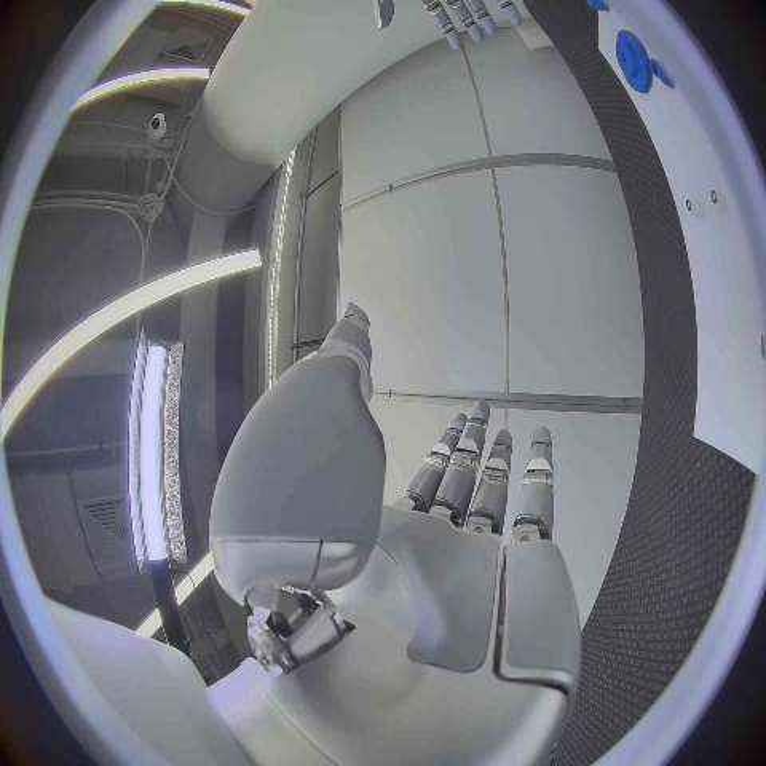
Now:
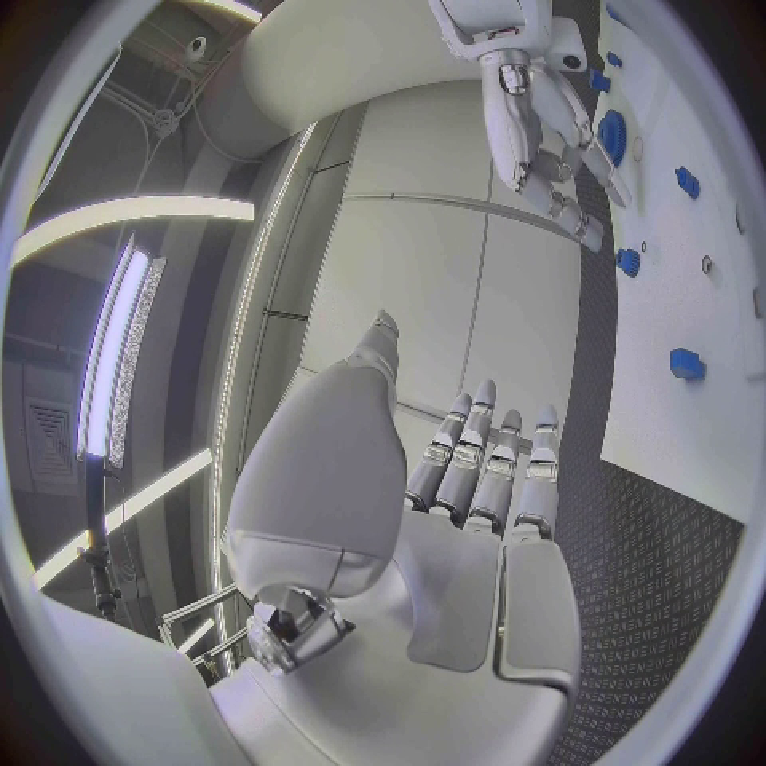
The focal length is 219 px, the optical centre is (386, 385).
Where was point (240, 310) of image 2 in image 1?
[270, 355]
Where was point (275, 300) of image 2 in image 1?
[301, 332]
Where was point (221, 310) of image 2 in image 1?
[251, 360]
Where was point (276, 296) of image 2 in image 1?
[302, 327]
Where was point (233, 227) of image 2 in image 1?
[244, 279]
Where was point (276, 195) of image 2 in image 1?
[277, 232]
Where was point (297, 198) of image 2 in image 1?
[298, 227]
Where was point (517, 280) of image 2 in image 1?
[542, 228]
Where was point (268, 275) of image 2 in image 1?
[289, 311]
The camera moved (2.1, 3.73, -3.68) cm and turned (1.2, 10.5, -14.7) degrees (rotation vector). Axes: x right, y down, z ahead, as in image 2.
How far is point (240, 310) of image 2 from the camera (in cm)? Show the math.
In image 1: (270, 355)
Lens distortion: too large to triangulate
Depth by eye ≈ 127.7 cm
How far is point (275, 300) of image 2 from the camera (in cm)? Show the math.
In image 1: (301, 332)
Lens distortion: too large to triangulate
Depth by eye ≈ 172.8 cm
